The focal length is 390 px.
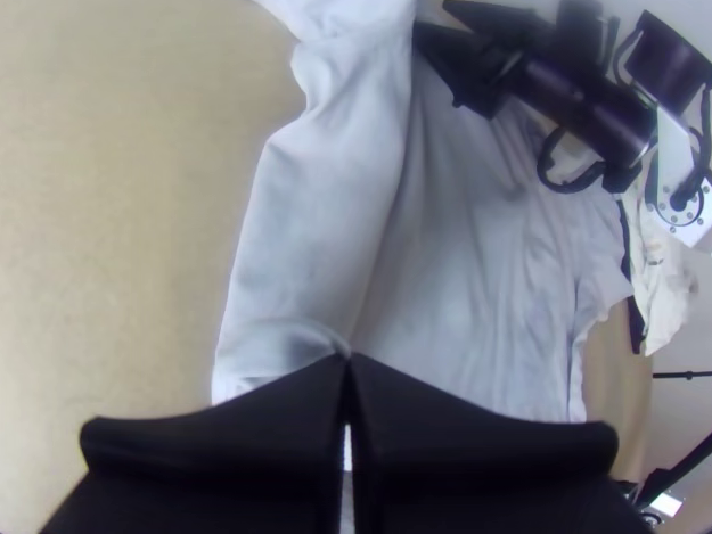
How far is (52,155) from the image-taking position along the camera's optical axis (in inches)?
5.91

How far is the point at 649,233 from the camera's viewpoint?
0.47 metres

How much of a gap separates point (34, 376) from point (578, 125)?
1.196 ft

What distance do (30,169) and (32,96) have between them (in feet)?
0.15

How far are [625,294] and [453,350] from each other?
0.31m

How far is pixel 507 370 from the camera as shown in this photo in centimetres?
31.2

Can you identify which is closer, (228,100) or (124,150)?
(124,150)

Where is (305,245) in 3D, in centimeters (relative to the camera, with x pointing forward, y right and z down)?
(21.6, -2.8, -1.2)

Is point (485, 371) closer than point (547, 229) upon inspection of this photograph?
Yes

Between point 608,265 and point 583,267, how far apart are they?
3.9cm

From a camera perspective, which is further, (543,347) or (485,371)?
(543,347)

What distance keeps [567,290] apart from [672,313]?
0.31 m

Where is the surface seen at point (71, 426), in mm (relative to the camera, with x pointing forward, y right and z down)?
(141, -136, 77)

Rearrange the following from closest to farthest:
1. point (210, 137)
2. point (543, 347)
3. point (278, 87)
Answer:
point (210, 137) → point (278, 87) → point (543, 347)

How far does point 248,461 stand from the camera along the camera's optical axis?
0.125 ft

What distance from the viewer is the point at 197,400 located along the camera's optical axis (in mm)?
180

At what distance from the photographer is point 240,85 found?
214 mm

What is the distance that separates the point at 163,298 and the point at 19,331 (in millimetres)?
79

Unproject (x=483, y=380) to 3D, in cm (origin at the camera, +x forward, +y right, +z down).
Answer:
(29.4, 10.2, 9.1)

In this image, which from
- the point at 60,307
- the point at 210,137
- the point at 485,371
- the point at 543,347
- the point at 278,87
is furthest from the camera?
the point at 543,347

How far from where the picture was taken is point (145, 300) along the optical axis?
0.565ft

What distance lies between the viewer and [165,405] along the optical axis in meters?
0.17

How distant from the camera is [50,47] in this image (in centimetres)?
14.8
